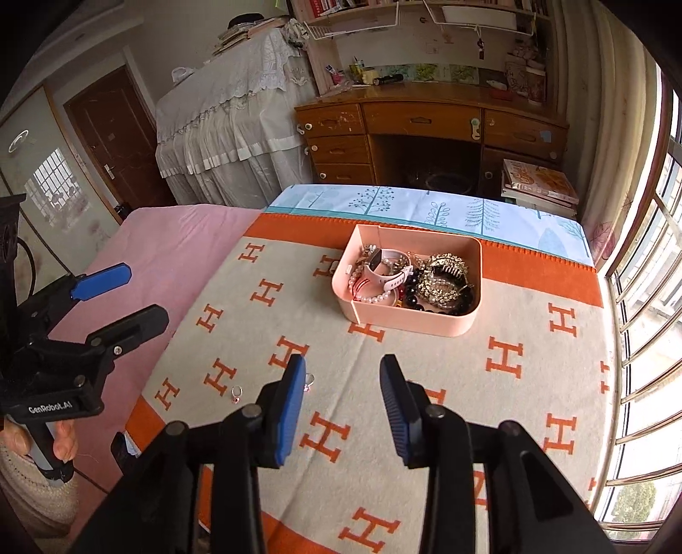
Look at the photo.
pale pink watch (x, y) ... (x=390, y=266)
wooden desk visible ... yep
pink tray pixel ... (x=426, y=320)
